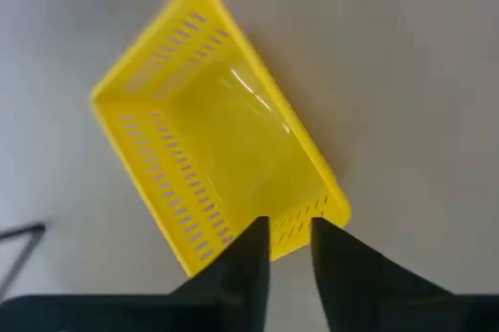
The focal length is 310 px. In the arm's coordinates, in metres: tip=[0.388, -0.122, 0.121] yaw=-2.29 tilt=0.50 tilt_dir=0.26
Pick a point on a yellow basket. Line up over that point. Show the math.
Yellow basket: pixel (225, 163)
Going straight down, the gripper lands at: (346, 192)
Error right in the image ~ -0.091 m
Error up in the image ~ 0.019 m
Image right, in the arm's axes = (cos(yaw), sin(yaw)) = (cos(-2.29), sin(-2.29)) = (-0.659, -0.752)
Image up, in the arm's axes = (-sin(yaw), cos(yaw)) = (0.752, -0.659)
Move = error right * image right + error up * image up = -0.091 * (-0.659, -0.752) + 0.019 * (0.752, -0.659) = (0.074, 0.056) m
Target = tip + move = (0.388, -0.122) + (0.074, 0.056) = (0.462, -0.066) m
Distance to move = sqrt(0.074**2 + 0.056**2) = 0.093 m
Lined up to begin with (within 0.02 m)? 0.093 >= 0.02, so no
